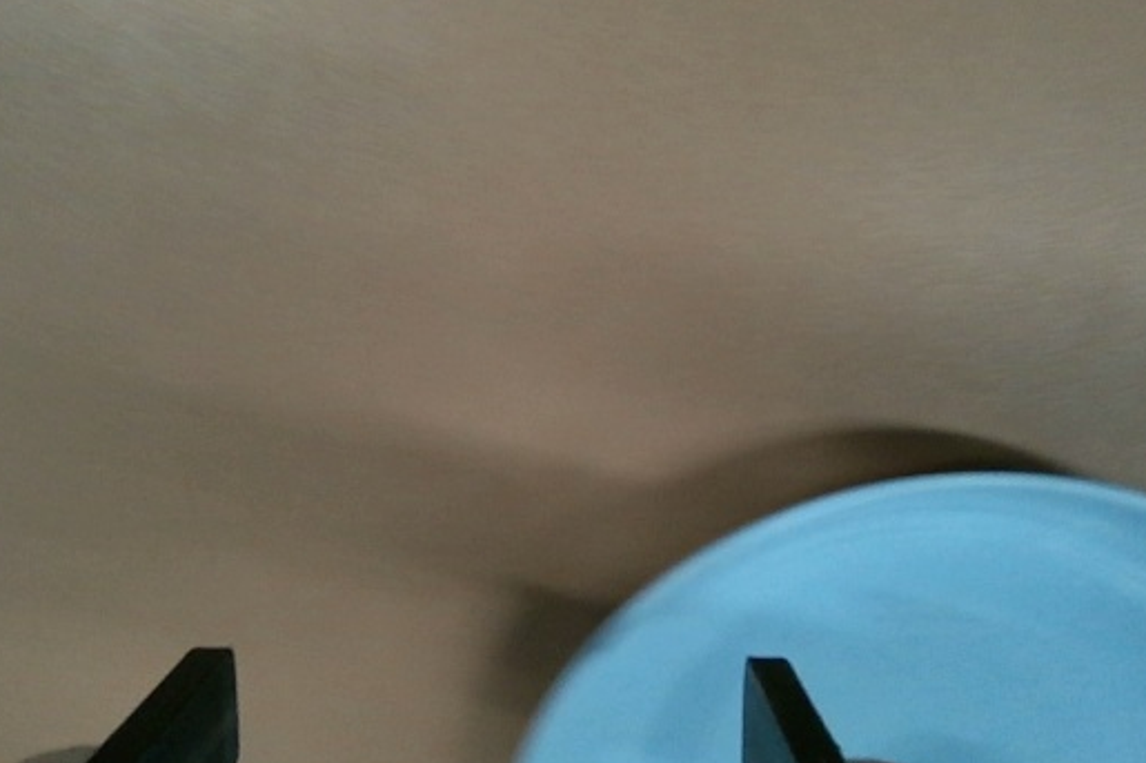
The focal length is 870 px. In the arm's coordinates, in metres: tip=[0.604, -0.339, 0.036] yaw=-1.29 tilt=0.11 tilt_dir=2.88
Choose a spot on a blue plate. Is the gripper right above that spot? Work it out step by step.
Blue plate: pixel (1031, 639)
Where the gripper would land: (513, 594)
Error right in the image: about 0.119 m
Error up in the image: about -0.006 m
Image right, in the arm's axes = (cos(yaw), sin(yaw)) = (cos(-1.29), sin(-1.29)) = (0.277, -0.961)
Image up, in the arm's axes = (-sin(yaw), cos(yaw)) = (0.961, 0.277)
Move = error right * image right + error up * image up = 0.119 * (0.277, -0.961) + (-0.006) * (0.961, 0.277) = (0.027, -0.116) m
Target = tip + move = (0.604, -0.339) + (0.027, -0.116) = (0.631, -0.455) m
Distance to move = sqrt(0.027^2 + (-0.116)^2) = 0.119 m
Lined up (within 0.02 m)? 0.119 >= 0.02, so no
